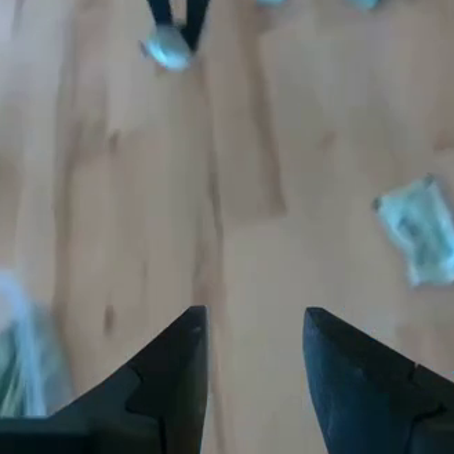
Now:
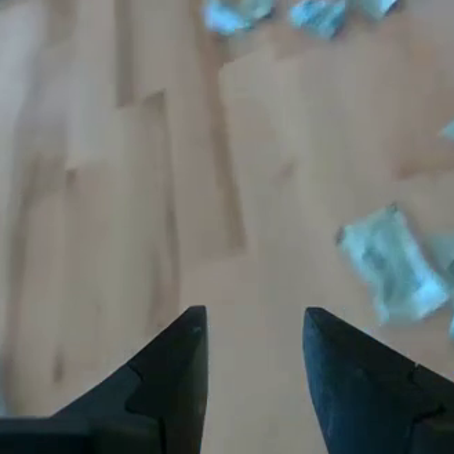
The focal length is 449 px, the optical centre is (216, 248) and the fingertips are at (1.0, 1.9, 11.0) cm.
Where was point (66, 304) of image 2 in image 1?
[114, 263]
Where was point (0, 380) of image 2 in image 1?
[56, 332]
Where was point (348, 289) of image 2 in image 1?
[382, 253]
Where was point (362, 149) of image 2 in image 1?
[400, 122]
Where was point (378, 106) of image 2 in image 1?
[418, 80]
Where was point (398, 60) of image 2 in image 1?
[439, 33]
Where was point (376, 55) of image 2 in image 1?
[417, 28]
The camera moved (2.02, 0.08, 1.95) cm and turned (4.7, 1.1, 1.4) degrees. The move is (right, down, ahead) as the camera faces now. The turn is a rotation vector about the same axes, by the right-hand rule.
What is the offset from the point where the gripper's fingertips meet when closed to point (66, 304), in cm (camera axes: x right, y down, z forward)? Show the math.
Same point in image 1: (114, 263)
Lens distortion: small
With the camera's turn undone = (114, 263) rotated by (-4.7, -1.1, -1.4) degrees = (105, 303)
Shift in x = 105 − 66 = 39 px
Pixels from centre = 105 − 216 = -111 px
Depth = (focal length × move right − pixels from centre × move ahead) ÷ shift = (449 × 2.02 − (-111) × 1.95) ÷ 39 = (906.98 − (-216.45)) ÷ 39 = 1123.43 ÷ 39 = 28.8 cm
Right of the camera = (x − centre x) × depth ÷ focal length = (66 − 216) × 28.8 ÷ 449 = -9.6 cm
Down from the camera = (y − centre y) × depth ÷ focal length = (304 − 248) × 28.8 ÷ 449 = 3.6 cm
From the fingertips = (right, down, depth) − fingertips = (-9.6, 3.6, 28.8) − (1.0, 1.9, 11.0) = (-10.6, 1.7, 17.8) cm
Between the fingers? no
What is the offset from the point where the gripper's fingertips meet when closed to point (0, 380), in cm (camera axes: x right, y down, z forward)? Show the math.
Same point in image 1: (56, 332)
Lens distortion: small
With the camera's turn undone = (56, 332) rotated by (-4.7, -1.1, -1.4) degrees = (46, 376)
Shift in x = 46 − 0 = 46 px
Pixels from centre = 46 − 216 = -170 px
Depth = (focal length × move right − pixels from centre × move ahead) ÷ shift = (449 × 2.02 − (-170) × 1.95) ÷ 46 = (906.98 − (-331.5)) ÷ 46 = 1238.48 ÷ 46 = 26.9 cm
Right of the camera = (x − centre x) × depth ÷ focal length = (0 − 216) × 26.9 ÷ 449 = -12.9 cm
Down from the camera = (y − centre y) × depth ÷ focal length = (380 − 248) × 26.9 ÷ 449 = 7.9 cm
From the fingertips = (right, down, depth) − fingertips = (-12.9, 7.9, 26.9) − (1.0, 1.9, 11.0) = (-13.9, 6.0, 15.9) cm
Between the fingers? no
